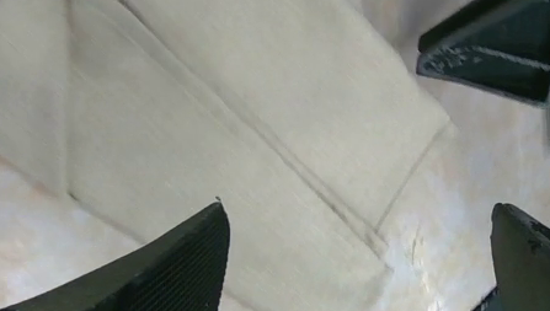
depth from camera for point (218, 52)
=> I'd estimate 27.5 centimetres.
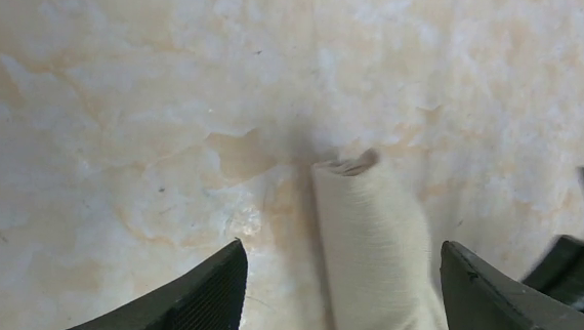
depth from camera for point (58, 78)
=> I'd estimate 20.8 centimetres.
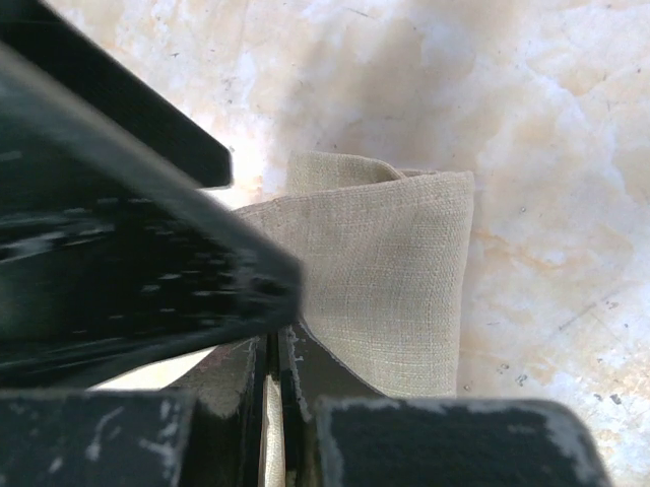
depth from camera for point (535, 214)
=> I'd estimate 16.4 centimetres.
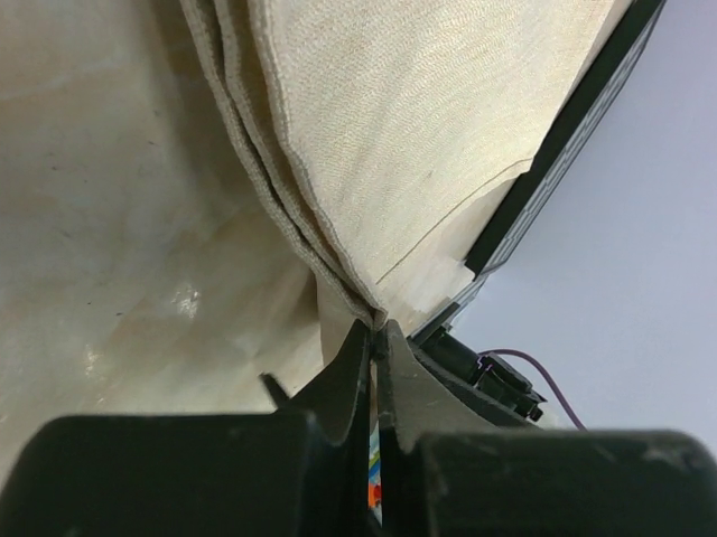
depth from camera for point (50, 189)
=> I'd estimate 7.5 centimetres.
